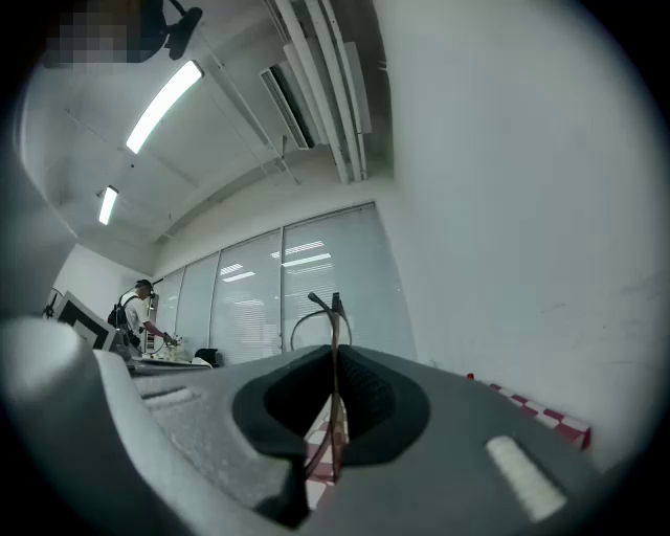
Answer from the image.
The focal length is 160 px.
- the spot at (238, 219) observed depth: 2.07 meters.
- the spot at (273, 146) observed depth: 1.49 meters.
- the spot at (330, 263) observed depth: 1.44 meters.
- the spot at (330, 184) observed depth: 1.78 meters.
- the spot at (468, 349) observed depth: 0.70 meters.
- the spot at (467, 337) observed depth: 0.71 meters.
